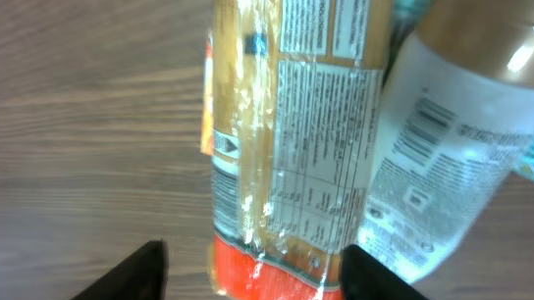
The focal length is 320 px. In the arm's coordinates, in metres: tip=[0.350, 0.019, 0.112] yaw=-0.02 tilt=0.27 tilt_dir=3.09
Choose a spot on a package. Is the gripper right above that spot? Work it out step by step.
Package: at (286, 115)
Going straight down, the gripper lands at: (286, 172)
Gap right in the picture ≈ -0.002 m
Gap up in the picture ≈ 0.026 m
Picture right, in the arm's axes = (cos(yaw), sin(yaw)) = (cos(-0.02), sin(-0.02)) = (1.000, -0.020)
Picture up, in the arm's axes = (-sin(yaw), cos(yaw)) = (0.020, 1.000)
Move = gap right * picture right + gap up * picture up = -0.002 * (1.000, -0.020) + 0.026 * (0.020, 1.000) = (-0.001, 0.026) m
New position = tip + move = (0.350, 0.019) + (-0.001, 0.026) = (0.349, 0.045) m
Length of the move = sqrt((-0.001)^2 + 0.026^2) = 0.026 m
Lined up (within 0.02 m)? 0.026 >= 0.02, so no
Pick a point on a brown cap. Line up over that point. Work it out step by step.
Brown cap: at (514, 28)
Going straight down, the gripper lands at: (286, 172)
Gap right in the picture ≈ 0.062 m
Gap up in the picture ≈ 0.064 m
Picture right, in the arm's axes = (cos(yaw), sin(yaw)) = (cos(-0.02), sin(-0.02)) = (1.000, -0.020)
Picture up, in the arm's axes = (-sin(yaw), cos(yaw)) = (0.020, 1.000)
Move = gap right * picture right + gap up * picture up = 0.062 * (1.000, -0.020) + 0.064 * (0.020, 1.000) = (0.063, 0.063) m
New position = tip + move = (0.350, 0.019) + (0.063, 0.063) = (0.413, 0.082) m
Length of the move = sqrt(0.063^2 + 0.063^2) = 0.089 m
Lined up before moving (within 0.02 m)? 0.089 >= 0.02, so no
